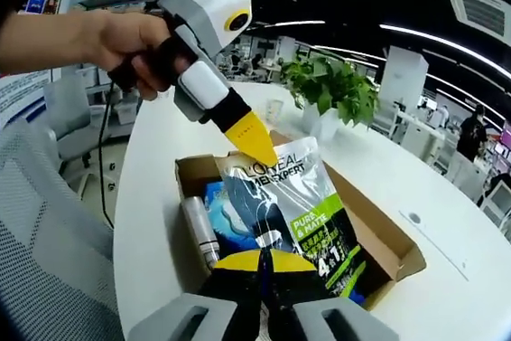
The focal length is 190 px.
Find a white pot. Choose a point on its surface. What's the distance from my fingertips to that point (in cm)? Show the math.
Where the fingertips would meet: pixel (279, 237), depth: about 12.8 cm
White pot: pixel (322, 127), depth: about 65.4 cm
Ahead = object depth - fingertip depth = 65.4 - 12.8 = 52.6 cm
Right of the fingertips: about 20.1 cm
Down from the fingertips: about -17.2 cm
Distance = sqrt(ahead^2 + right^2 + down^2) = sqrt(52.6^2 + 20.1^2 + (-17.2)^2) = 58.9 cm
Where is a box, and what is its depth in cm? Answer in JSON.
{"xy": [394, 257], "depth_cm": 23.3}
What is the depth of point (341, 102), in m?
0.55
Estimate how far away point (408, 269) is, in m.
0.14
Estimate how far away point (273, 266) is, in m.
0.09
